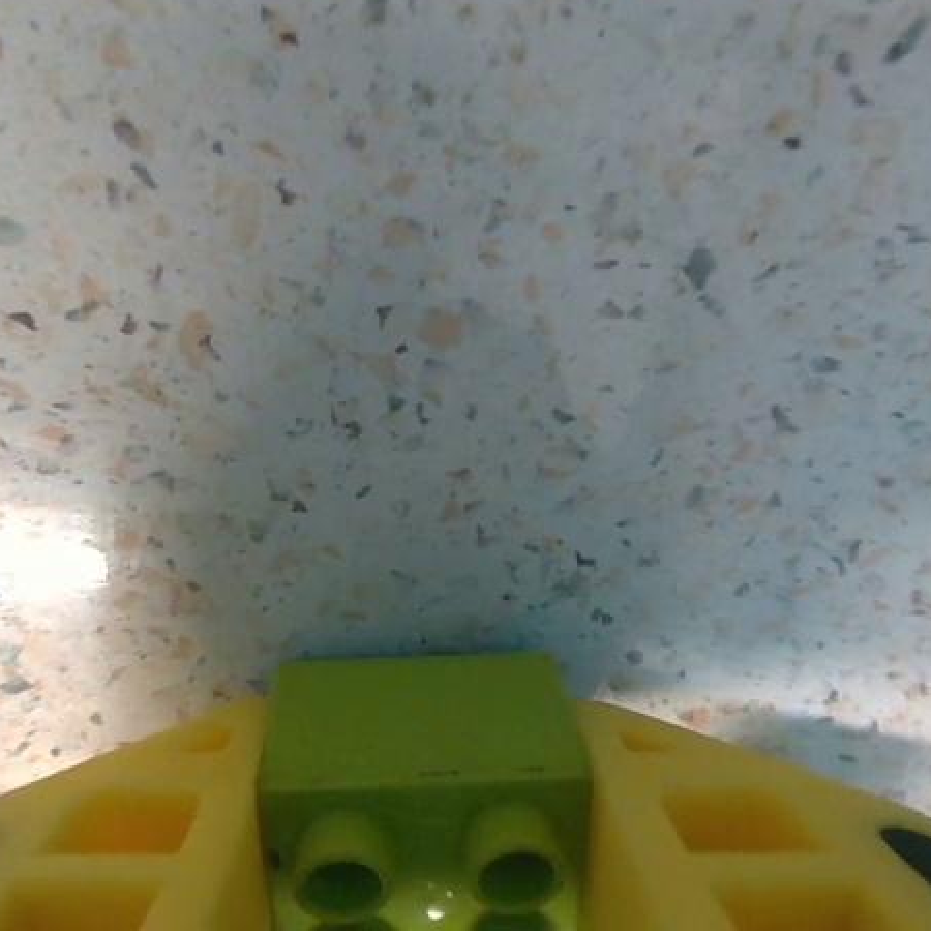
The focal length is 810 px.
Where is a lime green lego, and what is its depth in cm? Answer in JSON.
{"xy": [423, 781], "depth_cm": 7.4}
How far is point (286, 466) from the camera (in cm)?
8.5
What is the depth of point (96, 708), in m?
0.09
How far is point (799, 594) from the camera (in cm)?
9.9
